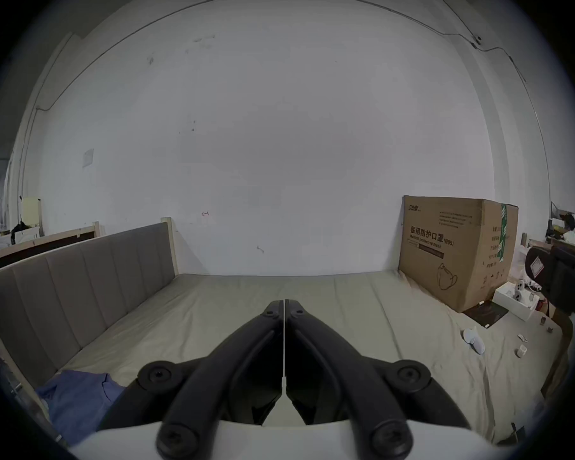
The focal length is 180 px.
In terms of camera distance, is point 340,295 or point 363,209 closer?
point 340,295

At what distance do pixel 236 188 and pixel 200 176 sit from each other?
9.83 inches

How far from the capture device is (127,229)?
103.3cm

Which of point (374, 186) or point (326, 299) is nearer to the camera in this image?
point (326, 299)

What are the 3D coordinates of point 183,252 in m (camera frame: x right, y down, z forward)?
(-0.684, 0.149, 1.060)

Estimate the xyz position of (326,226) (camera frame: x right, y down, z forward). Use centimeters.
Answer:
(22.8, -2.0, 103.7)

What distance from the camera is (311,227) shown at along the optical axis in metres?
1.038

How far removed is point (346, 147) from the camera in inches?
37.78

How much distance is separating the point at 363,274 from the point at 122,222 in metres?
1.790

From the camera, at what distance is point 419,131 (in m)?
0.925

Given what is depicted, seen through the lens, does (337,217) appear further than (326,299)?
Yes

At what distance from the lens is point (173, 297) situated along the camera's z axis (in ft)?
2.460

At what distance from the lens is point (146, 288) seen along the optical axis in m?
0.710

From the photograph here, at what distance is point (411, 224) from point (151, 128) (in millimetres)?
1877

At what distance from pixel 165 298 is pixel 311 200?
951 millimetres

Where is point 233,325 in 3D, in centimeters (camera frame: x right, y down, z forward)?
(-20.1, 35.7, 59.8)

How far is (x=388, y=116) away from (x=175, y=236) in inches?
63.58

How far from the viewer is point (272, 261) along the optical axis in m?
1.069

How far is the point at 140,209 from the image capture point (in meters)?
1.008

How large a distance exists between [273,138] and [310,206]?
1.476ft

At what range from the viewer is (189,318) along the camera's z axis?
604mm
